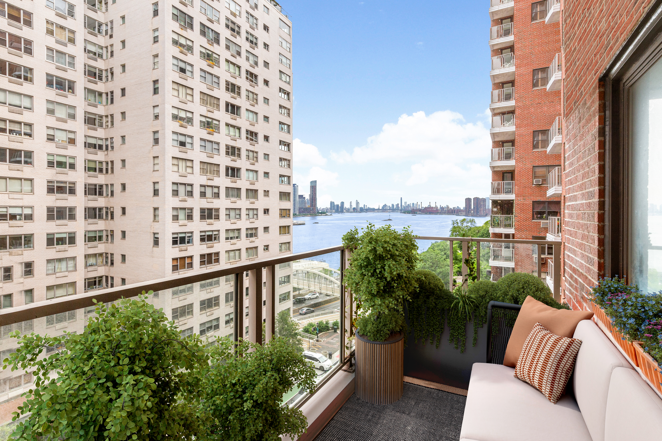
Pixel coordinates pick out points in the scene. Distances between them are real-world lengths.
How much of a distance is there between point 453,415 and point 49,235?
18.9 m

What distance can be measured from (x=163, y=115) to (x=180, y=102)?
1.82 m

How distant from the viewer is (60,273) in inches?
608

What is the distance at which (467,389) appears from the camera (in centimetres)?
227

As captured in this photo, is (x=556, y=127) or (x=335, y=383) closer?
(x=335, y=383)

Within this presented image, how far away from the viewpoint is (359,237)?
2482 millimetres

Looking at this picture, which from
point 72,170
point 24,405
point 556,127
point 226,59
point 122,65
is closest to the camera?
point 24,405

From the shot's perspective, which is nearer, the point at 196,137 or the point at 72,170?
the point at 72,170

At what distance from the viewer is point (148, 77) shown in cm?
1981

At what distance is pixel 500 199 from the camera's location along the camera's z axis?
14.0 meters

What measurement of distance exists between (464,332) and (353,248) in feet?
3.33

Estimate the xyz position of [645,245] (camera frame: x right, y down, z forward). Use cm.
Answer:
(135, 11, 136)

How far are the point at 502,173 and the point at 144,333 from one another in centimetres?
1587

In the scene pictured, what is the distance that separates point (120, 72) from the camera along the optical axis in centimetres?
2016

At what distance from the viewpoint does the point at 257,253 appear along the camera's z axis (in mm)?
26609

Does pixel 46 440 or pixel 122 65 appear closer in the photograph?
pixel 46 440

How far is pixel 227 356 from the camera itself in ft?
3.61

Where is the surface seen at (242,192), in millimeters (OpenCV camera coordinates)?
(-7117, -2246, 25703)

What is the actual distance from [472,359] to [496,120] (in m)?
14.2

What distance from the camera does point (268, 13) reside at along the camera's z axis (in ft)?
89.6

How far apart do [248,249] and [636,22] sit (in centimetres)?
2544

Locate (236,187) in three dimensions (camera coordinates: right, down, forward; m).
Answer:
(-7.52, -2.60, 25.41)

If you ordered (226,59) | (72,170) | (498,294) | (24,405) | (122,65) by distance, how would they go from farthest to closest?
(226,59)
(122,65)
(72,170)
(498,294)
(24,405)
